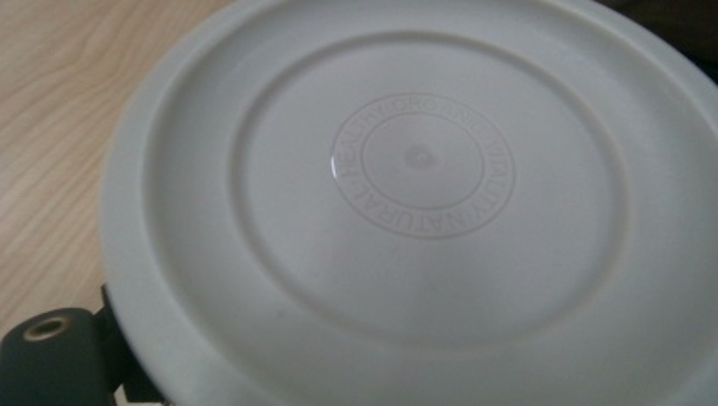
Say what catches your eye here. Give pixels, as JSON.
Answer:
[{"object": "round white lid", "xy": [407, 210]}]

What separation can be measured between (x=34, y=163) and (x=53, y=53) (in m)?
0.077

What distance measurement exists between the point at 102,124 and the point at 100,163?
0.078ft

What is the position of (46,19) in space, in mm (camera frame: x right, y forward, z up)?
(-179, 209, 105)

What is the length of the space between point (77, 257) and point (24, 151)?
0.065m

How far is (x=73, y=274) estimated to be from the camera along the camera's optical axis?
130 mm

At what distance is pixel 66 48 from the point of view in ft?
0.643

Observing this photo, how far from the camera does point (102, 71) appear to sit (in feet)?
0.614

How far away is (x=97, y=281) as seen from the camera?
0.129 meters

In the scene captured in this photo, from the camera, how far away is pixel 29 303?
0.408 ft

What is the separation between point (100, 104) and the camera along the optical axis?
175 millimetres

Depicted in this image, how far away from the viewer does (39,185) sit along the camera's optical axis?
15.0 cm

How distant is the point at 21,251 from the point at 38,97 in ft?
0.284

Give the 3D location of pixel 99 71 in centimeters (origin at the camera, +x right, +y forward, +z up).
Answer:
(-13.4, 18.7, 6.8)

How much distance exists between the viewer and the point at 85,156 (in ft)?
0.518
